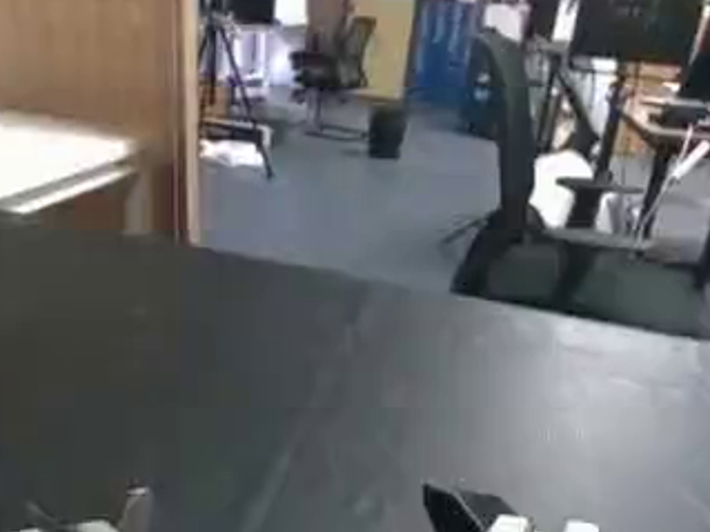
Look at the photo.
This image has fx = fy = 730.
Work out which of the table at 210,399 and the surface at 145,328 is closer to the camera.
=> The table at 210,399.
